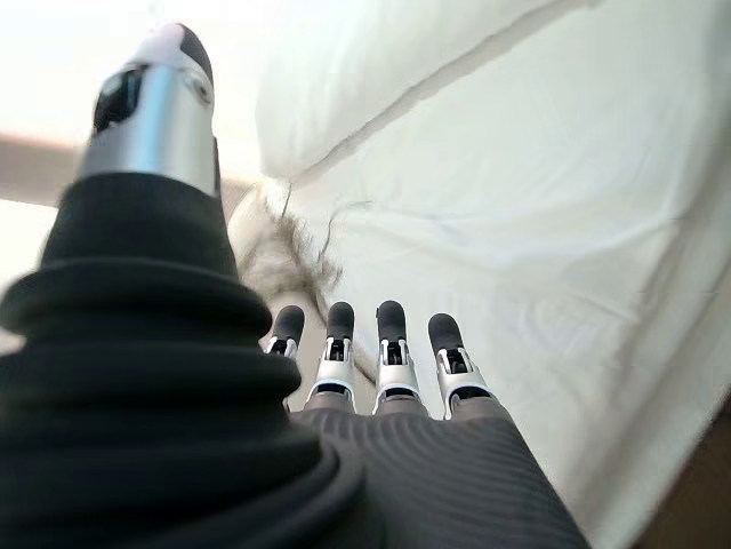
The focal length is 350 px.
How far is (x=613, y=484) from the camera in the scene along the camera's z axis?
374mm

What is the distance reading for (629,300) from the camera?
0.312m

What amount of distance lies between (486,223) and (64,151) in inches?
124.71

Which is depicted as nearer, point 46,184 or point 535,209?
point 535,209

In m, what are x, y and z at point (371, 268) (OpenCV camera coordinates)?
(0.057, 0.030, 0.651)

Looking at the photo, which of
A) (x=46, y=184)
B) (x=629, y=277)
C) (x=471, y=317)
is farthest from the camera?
(x=46, y=184)

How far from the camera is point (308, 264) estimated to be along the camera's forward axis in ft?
3.087

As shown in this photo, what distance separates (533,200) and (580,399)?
19.5cm

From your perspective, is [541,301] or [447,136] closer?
[541,301]

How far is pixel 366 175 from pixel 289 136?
259 mm

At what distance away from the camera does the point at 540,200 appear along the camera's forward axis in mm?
378

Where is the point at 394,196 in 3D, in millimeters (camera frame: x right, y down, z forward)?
(94, -97, 624)

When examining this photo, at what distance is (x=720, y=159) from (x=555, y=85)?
15.6 cm

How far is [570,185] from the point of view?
13.94 inches

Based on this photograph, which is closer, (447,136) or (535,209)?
(535,209)

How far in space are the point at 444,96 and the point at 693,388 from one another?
1.452 feet

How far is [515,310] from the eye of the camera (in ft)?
1.258

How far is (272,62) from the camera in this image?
35.06 inches

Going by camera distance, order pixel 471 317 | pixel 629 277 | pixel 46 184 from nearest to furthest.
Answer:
pixel 629 277 → pixel 471 317 → pixel 46 184

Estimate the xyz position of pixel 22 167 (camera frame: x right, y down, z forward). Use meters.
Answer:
(-2.058, -0.542, 2.382)

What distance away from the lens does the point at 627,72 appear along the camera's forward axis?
32.4cm

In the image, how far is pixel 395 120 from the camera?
65.2 centimetres

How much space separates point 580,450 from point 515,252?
0.194m
